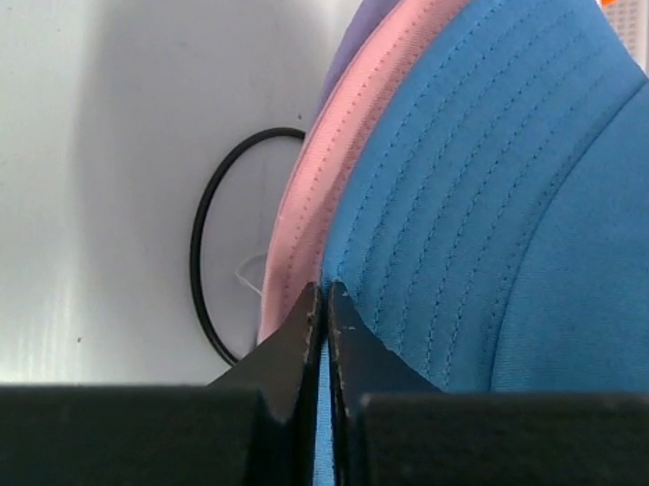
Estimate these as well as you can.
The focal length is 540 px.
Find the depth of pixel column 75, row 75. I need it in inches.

The camera is 8.3 inches from pixel column 75, row 75.

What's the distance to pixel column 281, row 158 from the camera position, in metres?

Somewhere near 0.308 metres.

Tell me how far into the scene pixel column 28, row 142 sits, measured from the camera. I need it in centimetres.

Close to 19.8 centimetres.

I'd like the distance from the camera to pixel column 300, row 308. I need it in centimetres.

I'd say 12.2 centimetres.

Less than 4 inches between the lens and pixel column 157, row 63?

no

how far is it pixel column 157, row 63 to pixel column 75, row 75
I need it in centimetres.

Somewhere around 4.1 centimetres.

